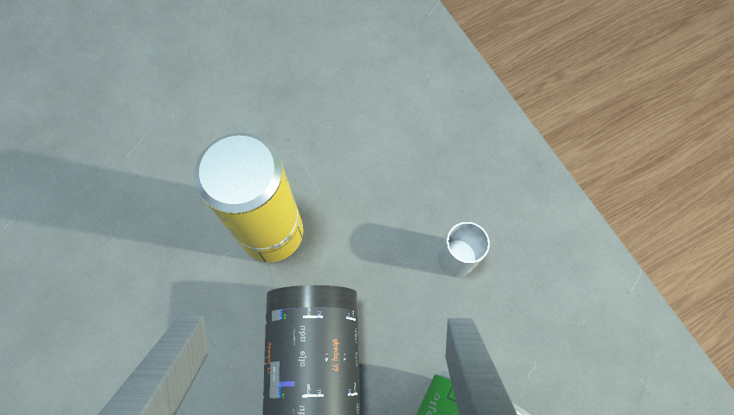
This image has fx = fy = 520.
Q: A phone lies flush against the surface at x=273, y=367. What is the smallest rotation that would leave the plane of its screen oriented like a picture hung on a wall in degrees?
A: Approximately 43 deg
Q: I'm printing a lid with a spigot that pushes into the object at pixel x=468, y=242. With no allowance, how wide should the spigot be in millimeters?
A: Approximately 29mm
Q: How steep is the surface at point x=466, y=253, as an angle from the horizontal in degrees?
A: Approximately 0 deg
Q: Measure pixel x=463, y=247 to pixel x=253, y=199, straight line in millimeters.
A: Approximately 197mm
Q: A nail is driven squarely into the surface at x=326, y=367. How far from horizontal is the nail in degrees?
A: Approximately 68 deg
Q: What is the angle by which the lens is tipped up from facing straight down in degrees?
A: Approximately 19 deg
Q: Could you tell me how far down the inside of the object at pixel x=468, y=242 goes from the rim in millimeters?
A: Approximately 46mm
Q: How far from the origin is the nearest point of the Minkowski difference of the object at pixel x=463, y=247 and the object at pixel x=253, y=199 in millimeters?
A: Approximately 113mm
